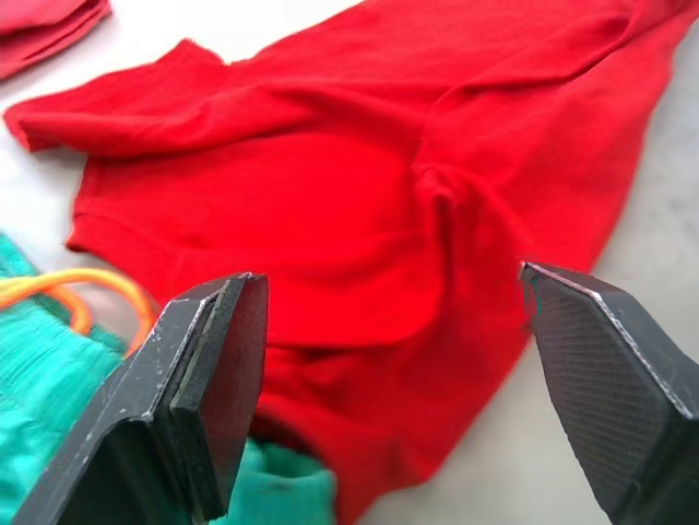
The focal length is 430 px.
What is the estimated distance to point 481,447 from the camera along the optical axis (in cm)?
12.3

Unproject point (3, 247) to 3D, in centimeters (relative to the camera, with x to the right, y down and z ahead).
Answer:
(-14.6, -0.5, 17.9)

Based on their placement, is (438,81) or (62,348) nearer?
(62,348)

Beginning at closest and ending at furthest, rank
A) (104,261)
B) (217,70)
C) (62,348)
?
(62,348) → (104,261) → (217,70)

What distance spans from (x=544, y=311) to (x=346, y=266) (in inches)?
3.34

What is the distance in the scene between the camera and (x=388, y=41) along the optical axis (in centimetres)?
27.2

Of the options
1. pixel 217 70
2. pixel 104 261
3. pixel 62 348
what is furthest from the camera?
pixel 217 70

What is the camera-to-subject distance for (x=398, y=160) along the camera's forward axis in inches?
8.06

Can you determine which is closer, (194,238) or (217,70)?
(194,238)

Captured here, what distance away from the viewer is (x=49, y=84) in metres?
0.286

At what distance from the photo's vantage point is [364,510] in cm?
11.3

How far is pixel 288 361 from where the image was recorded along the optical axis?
13.8 cm

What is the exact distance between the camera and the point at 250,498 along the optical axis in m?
0.091

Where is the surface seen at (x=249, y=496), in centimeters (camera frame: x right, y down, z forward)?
(-2.2, 5.0, 9.1)

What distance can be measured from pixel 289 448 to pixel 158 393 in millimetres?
60

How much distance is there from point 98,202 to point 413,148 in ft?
0.489

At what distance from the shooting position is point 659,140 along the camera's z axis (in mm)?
200

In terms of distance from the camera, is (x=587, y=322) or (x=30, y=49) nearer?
(x=587, y=322)

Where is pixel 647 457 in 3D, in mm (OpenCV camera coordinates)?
(42, 28, 59)

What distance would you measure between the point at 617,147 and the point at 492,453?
0.485 feet

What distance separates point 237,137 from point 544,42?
185mm

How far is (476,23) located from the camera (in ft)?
0.909

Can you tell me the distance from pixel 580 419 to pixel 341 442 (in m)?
0.059
